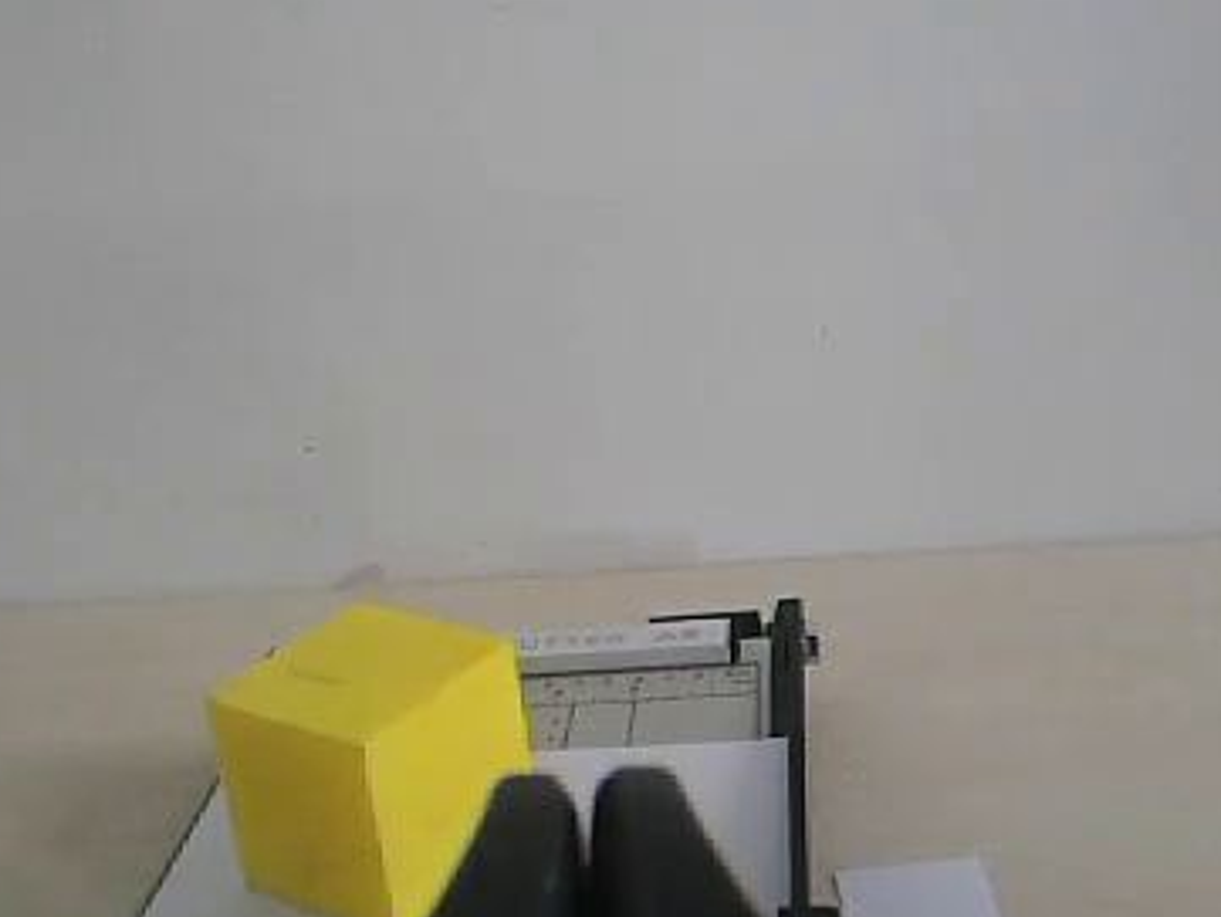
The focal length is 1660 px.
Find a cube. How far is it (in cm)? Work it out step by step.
Position in the image: (366, 742)
Edge pixels: (297, 905), (417, 617)
Size in the image = sqrt((417 - 297)^2 + (905 - 617)^2) = 312 px
Actual size ≈ 8.3 cm
Distance = focal length * actual size / size in the image = 1660 * 8.3 / 312 = 44.2 cm
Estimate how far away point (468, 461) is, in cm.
70.2
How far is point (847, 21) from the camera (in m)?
0.616
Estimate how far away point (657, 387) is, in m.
0.679
